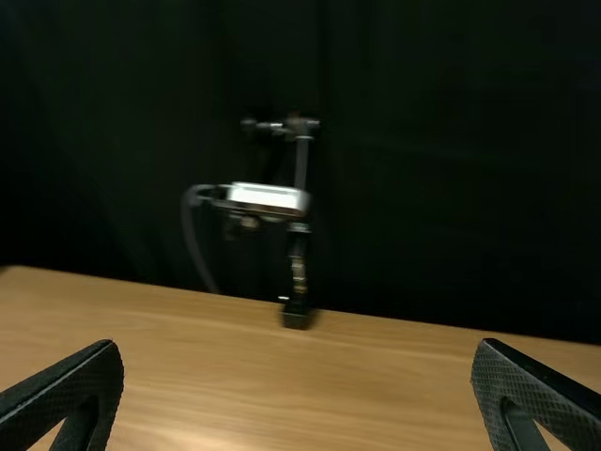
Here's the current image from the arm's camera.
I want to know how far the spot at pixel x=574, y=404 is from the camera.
The spot at pixel x=574, y=404 lies at roughly 6.0cm from the camera.
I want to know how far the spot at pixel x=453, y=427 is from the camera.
The spot at pixel x=453, y=427 lies at roughly 43.9cm from the camera.
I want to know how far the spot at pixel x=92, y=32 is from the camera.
The spot at pixel x=92, y=32 lies at roughly 55.1cm from the camera.
